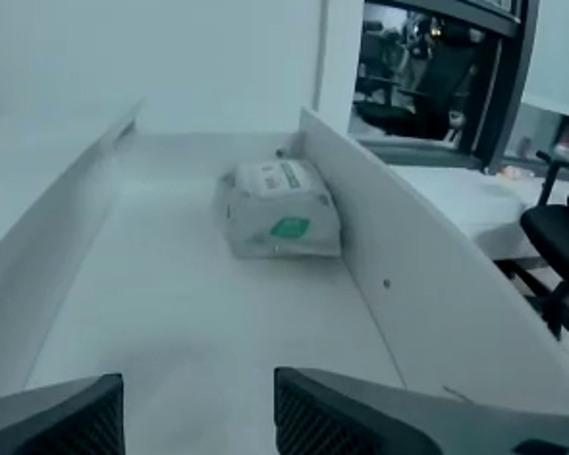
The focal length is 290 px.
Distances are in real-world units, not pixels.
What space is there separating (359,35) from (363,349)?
0.705 m

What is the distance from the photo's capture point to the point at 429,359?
0.644 feet

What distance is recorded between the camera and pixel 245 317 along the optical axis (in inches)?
9.85

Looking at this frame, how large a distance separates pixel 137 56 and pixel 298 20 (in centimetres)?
37.4

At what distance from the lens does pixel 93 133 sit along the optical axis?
0.252 m

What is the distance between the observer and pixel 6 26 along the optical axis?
1.285 ft

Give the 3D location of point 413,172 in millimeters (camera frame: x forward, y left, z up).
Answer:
(1183, -520, 216)

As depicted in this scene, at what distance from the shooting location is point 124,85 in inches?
22.40

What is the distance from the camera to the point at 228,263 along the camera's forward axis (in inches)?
11.85

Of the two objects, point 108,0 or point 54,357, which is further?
point 108,0

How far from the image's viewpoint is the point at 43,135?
231mm

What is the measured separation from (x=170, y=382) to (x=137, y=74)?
65.6 cm

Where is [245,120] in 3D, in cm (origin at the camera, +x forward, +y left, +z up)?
(70.4, 8.7, 26.7)

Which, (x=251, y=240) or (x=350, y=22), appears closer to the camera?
(x=251, y=240)

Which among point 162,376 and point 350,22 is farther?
point 350,22

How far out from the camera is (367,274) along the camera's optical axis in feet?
0.930

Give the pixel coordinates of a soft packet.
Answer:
(282,216)

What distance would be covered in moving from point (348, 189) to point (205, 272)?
0.557 feet
